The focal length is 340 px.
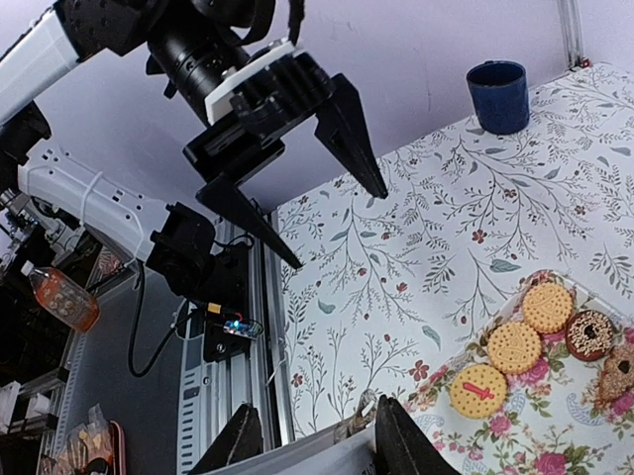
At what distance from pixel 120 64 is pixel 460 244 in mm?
547

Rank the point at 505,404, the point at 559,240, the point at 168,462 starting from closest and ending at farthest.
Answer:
the point at 505,404, the point at 559,240, the point at 168,462

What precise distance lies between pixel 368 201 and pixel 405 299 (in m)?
0.177

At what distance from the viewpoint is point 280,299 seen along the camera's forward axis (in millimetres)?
424

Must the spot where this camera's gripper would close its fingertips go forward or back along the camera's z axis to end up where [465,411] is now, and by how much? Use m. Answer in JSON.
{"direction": "forward", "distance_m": 0.136}

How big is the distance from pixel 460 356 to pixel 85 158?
0.645m

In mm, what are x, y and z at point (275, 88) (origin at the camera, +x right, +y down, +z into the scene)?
(-16, -54, 116)

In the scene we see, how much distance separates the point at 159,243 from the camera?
0.344 m

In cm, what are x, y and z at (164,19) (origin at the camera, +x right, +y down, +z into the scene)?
(-10.9, -15.4, 18.9)

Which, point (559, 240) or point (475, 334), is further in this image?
point (559, 240)

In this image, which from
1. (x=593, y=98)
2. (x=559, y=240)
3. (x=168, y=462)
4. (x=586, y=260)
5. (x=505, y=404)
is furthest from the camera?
(x=593, y=98)

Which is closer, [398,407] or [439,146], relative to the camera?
[398,407]

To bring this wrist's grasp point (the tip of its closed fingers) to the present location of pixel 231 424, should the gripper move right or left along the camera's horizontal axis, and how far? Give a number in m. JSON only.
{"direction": "left", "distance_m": 0.023}

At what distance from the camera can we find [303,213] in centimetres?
52.5

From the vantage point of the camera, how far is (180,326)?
0.477 meters

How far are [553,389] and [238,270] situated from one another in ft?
1.399

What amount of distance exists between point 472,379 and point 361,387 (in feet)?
0.345

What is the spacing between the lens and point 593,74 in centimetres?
41.9

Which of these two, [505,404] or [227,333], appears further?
[227,333]

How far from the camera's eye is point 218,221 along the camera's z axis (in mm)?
625

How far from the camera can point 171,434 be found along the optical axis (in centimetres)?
34.6

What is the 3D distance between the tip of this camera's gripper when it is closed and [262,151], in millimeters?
182

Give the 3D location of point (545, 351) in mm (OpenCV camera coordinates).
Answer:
(194, 99, 232)

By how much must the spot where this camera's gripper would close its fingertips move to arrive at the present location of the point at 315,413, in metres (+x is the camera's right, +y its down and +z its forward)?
(-0.004, 0.122, 0.206)

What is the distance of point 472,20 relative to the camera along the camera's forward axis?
1.486 feet

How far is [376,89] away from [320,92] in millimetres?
455

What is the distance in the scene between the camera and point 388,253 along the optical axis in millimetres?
394
